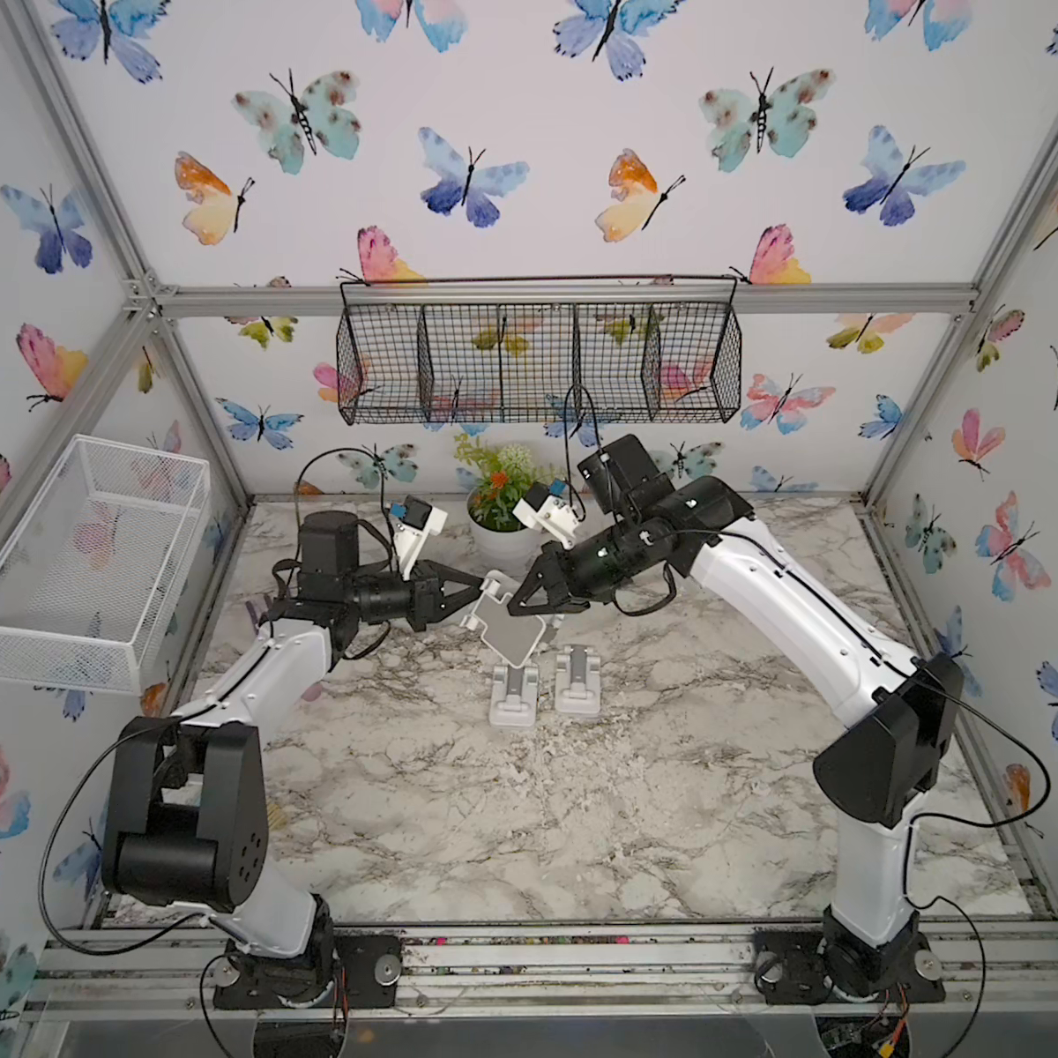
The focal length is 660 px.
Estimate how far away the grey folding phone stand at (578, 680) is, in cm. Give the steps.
Physical size ≈ 10.9 cm
Edges: (578, 644), (578, 716)
Size in the image = 716 − 644 = 72 px
Depth = focal length × physical size / size in the image = 660 × 10.9 / 72 = 99.9 cm
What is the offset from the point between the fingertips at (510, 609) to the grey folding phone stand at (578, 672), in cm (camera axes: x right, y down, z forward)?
9.5, 10.9, 22.8
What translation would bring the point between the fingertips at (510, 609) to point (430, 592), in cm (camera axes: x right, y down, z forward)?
-9.0, -2.0, -0.3
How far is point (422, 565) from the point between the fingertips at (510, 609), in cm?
12.0
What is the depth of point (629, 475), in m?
0.628
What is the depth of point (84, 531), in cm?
78.8
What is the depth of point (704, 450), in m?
1.205
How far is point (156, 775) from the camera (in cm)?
48.7
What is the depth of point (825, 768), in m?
0.537
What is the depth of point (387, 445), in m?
1.191
